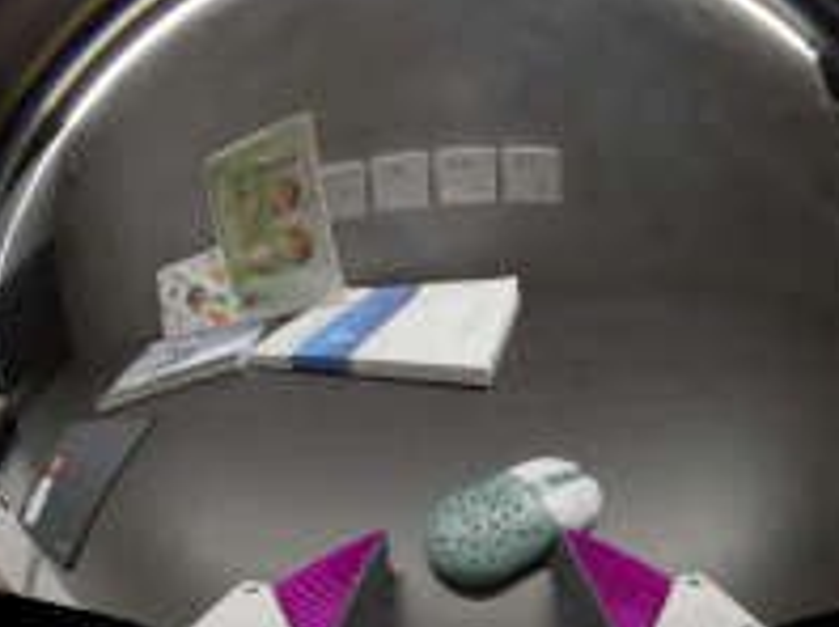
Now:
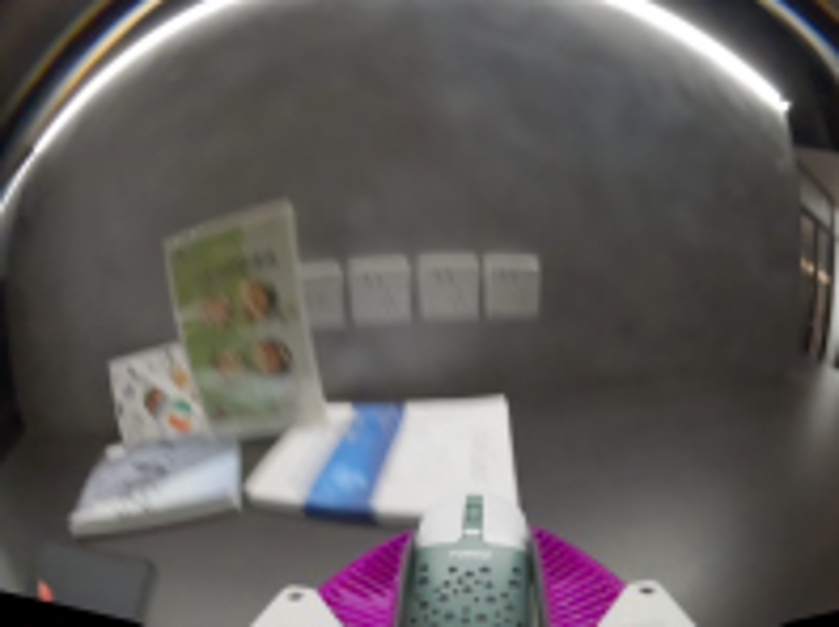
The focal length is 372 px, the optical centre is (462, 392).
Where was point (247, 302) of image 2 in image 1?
[274, 197]
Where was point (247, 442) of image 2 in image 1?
[271, 322]
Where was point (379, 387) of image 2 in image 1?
[401, 273]
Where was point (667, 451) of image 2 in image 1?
[691, 345]
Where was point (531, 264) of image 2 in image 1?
[550, 152]
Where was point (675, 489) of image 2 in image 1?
[690, 378]
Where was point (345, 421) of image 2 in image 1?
[359, 298]
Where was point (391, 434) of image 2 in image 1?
[398, 305]
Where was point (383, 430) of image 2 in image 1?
[391, 303]
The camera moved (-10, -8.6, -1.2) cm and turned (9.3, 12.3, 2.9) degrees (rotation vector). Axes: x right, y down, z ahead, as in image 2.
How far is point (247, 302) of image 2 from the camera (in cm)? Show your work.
Same point in image 1: (274, 197)
Lens distortion: too large to triangulate
Depth ≈ 42.7 cm
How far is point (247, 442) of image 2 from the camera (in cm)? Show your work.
Same point in image 1: (271, 322)
Lens distortion: too large to triangulate
Depth ≈ 48.3 cm
